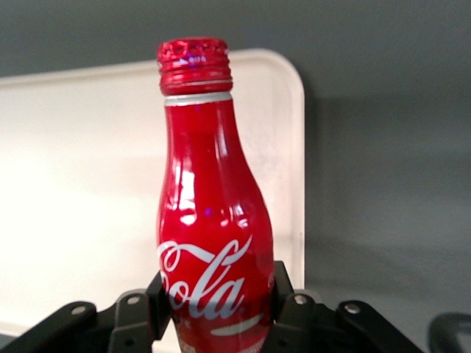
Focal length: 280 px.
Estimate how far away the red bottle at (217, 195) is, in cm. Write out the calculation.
Actual span ≈ 3.9 cm
Opposite edges: (161, 197), (260, 194)
Span in the image = √((260 − 161)² + (197 − 194)²) = 99 px
Depth = focal length × actual span / span in the image = 280 × 3.9 / 99 = 11.0 cm
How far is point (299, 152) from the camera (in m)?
0.219
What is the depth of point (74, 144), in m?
0.270
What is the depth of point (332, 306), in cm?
22.7
